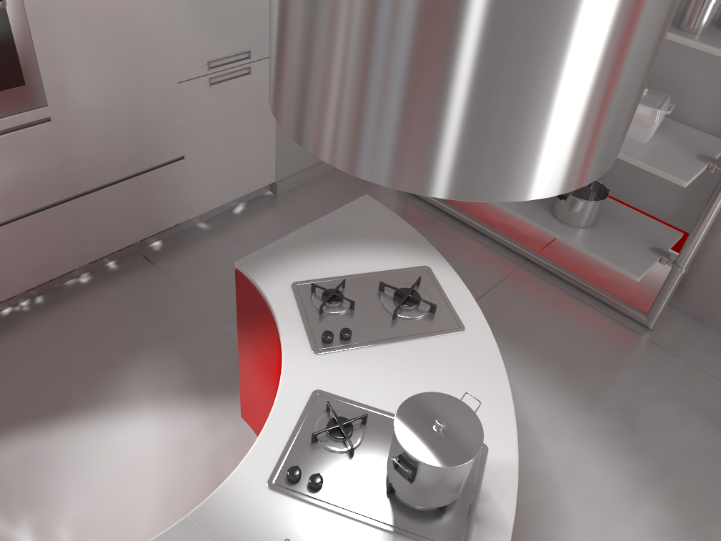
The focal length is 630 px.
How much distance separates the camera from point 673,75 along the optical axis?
295 centimetres

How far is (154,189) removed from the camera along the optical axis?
123 inches

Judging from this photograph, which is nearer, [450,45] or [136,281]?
[450,45]

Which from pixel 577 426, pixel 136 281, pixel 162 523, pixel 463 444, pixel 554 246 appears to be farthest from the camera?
pixel 554 246

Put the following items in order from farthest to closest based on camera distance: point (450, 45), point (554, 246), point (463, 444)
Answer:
1. point (554, 246)
2. point (463, 444)
3. point (450, 45)

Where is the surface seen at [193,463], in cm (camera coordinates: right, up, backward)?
(-63, -73, -240)

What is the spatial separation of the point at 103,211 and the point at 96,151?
32 cm

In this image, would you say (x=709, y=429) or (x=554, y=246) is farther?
(x=554, y=246)

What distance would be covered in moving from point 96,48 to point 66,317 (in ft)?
3.94

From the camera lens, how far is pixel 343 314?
183 cm

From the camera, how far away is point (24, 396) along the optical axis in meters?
2.56

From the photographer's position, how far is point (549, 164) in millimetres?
921

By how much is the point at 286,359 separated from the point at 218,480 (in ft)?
3.05

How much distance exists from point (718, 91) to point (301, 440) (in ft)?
8.27

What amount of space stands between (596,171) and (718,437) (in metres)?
2.28

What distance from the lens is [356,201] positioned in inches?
90.1

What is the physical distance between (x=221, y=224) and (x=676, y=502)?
8.44ft

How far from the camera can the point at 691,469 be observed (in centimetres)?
260

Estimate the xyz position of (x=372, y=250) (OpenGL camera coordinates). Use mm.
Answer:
(40, 66, -2079)

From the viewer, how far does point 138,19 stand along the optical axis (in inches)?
104

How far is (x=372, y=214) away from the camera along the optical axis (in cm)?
224

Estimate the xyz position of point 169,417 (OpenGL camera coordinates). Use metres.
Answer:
(-0.77, -0.59, -2.55)

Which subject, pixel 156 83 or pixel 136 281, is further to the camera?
pixel 136 281
